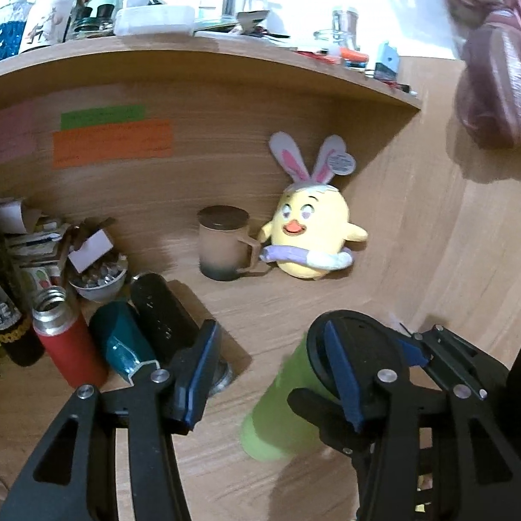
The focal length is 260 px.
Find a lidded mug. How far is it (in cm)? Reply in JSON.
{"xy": [225, 250], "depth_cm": 43.8}
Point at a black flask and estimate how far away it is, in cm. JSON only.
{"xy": [167, 317], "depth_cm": 29.9}
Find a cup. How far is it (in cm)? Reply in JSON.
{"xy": [280, 415], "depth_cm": 14.6}
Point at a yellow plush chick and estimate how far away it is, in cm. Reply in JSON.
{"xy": [312, 240], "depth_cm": 44.6}
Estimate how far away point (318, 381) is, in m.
0.108
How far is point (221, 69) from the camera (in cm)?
25.1
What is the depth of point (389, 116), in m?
0.374
